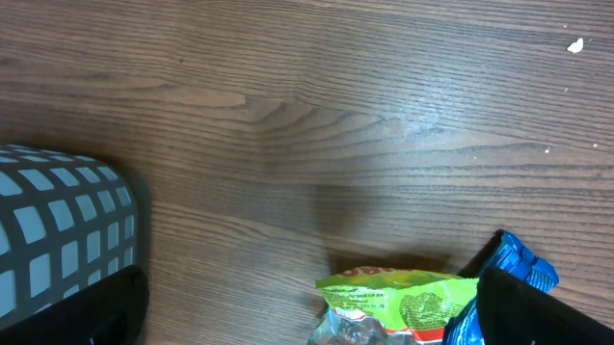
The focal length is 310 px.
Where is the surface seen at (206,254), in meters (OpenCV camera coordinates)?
(-0.107, 0.088, 0.334)

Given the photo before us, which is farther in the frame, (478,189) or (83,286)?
(478,189)

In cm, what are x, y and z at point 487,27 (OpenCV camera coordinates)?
(15.6, -12.6, 26.8)

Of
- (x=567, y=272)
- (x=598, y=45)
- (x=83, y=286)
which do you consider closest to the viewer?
(x=83, y=286)

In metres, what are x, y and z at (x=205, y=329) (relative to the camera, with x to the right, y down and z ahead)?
(-0.113, 0.175, 0.347)

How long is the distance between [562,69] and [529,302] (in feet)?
0.93

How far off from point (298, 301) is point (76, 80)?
0.33 meters

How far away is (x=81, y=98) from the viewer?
0.33m

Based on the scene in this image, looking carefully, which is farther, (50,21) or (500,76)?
(50,21)

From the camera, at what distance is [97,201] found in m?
0.24

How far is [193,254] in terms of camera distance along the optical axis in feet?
1.10

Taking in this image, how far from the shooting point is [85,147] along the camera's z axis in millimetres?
335

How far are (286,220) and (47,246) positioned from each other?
0.614ft

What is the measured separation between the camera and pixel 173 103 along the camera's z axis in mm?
315

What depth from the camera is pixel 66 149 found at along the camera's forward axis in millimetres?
338

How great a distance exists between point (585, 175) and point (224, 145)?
1.096 ft

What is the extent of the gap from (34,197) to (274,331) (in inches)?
9.88

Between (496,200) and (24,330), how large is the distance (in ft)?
1.06

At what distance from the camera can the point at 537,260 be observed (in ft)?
0.91

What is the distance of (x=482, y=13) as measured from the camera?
267 millimetres

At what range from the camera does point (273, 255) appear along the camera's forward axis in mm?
324

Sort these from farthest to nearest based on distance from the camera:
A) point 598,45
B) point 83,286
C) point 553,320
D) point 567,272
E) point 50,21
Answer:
point 50,21 > point 567,272 > point 598,45 > point 83,286 > point 553,320

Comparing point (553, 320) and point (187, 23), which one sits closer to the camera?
point (553, 320)
